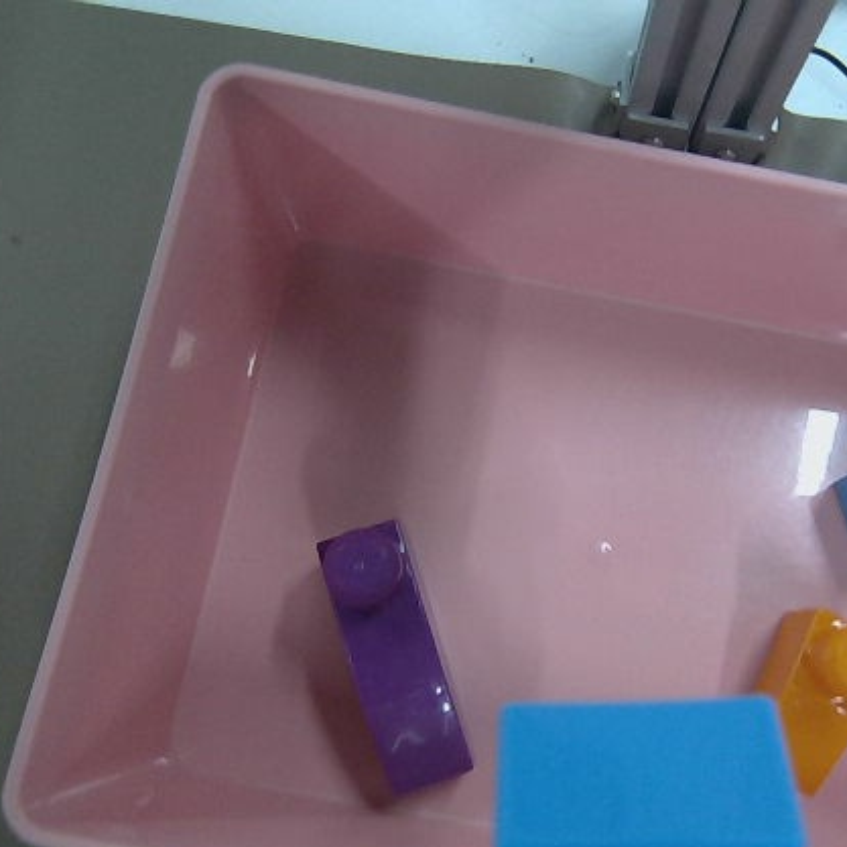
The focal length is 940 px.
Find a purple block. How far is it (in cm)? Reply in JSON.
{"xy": [407, 701], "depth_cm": 33.9}
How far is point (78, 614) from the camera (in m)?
0.278
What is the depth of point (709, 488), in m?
0.398
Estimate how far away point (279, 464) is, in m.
0.387
